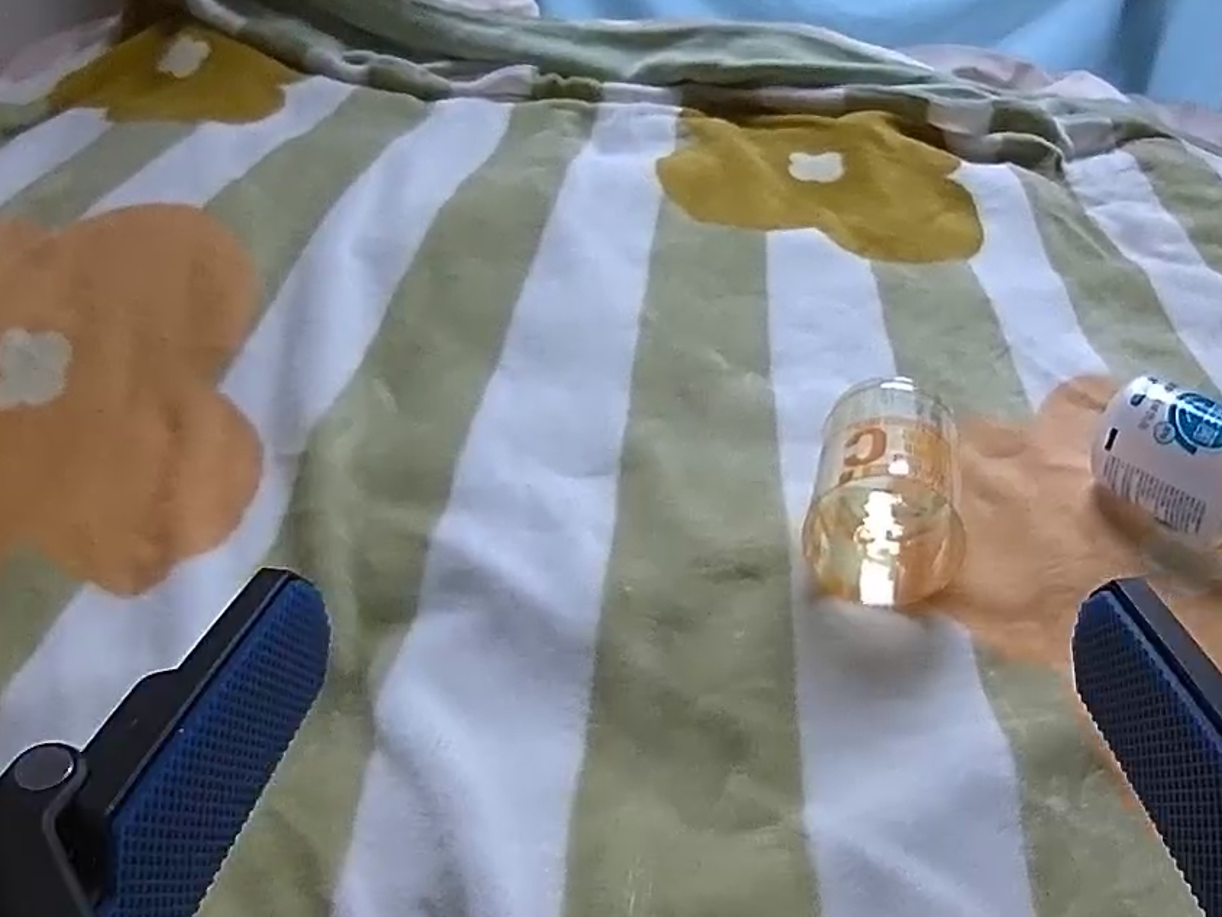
### Which half, top or bottom, does the amber cup occupy after the frame is given a three-quarter turn clockwise?
Top.

### From which side should air be blown at the amber cup to move it toward the photo's middle, left or right?
Right.

